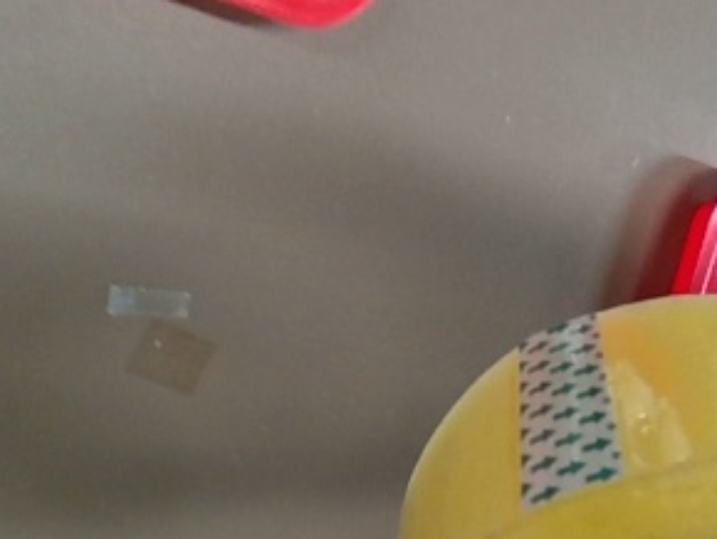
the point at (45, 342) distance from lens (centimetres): 37.0
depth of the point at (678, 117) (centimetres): 52.1
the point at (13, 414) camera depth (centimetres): 37.1
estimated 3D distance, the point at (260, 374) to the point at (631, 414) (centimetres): 30.4
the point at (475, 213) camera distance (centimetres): 46.3
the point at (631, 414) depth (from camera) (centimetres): 13.0
